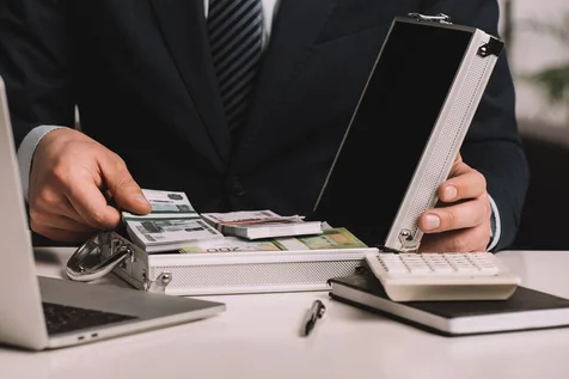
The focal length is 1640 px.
Find the distance between the banknote near (170, 233) and the laptop keyboard near (78, 318). Answer: 0.21 m
how far is it the shirt cuff near (29, 153) to the bundle of money near (261, 225) Answer: 0.37 m
Are the camera and the bundle of money near (261, 225) separated by more than 3.9 m? Answer: no
Depth estimate for the banknote near (170, 233), please. Answer: 1.78 m
what is distance of the laptop keyboard near (78, 318) to the camera Answer: 1.59 m
In three-dimensional space, how far apart are the white calculator near (442, 276) and pixel (392, 187)? Answer: 0.23 m
what's the real distance pixel (440, 4) to pixel (436, 146) Answer: 0.58 m
